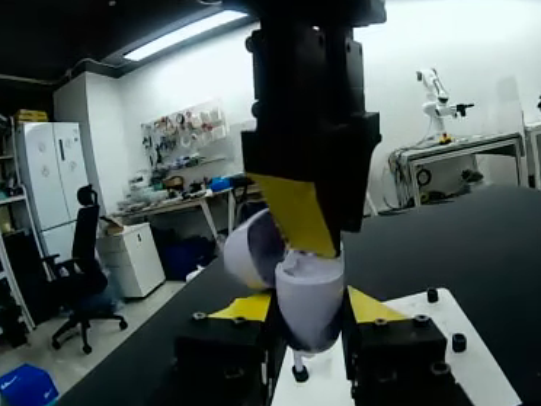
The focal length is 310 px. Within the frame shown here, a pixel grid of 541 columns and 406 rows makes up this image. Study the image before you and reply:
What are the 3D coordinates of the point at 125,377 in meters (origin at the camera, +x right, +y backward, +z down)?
(-0.156, -0.257, 0.182)

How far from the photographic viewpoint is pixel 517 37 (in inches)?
83.46

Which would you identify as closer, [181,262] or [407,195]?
[407,195]

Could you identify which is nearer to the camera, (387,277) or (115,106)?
(387,277)

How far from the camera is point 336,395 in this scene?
181 millimetres

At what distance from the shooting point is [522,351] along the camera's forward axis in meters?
0.15

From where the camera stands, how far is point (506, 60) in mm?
2220

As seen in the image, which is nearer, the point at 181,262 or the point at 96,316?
the point at 96,316

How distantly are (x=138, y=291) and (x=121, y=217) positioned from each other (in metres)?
0.97

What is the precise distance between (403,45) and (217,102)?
2071 millimetres

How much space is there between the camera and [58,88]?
3.15m

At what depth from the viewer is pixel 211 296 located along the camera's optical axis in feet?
1.44

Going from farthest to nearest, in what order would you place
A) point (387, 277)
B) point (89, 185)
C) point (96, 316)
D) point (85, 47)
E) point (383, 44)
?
1. point (85, 47)
2. point (383, 44)
3. point (89, 185)
4. point (96, 316)
5. point (387, 277)

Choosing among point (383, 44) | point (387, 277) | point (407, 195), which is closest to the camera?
point (387, 277)

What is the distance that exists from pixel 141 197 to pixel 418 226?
3207 mm

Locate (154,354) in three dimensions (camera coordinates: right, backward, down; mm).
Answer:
(-135, -300, 171)

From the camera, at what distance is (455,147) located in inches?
76.93

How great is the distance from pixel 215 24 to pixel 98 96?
1737 mm

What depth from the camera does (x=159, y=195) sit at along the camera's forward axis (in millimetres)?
3196

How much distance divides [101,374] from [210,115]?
10.570ft

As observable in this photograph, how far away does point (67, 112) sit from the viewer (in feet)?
10.28

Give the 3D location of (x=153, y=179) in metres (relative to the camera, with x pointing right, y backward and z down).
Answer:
(-1.408, -3.487, -0.251)

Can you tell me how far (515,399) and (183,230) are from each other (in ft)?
11.05
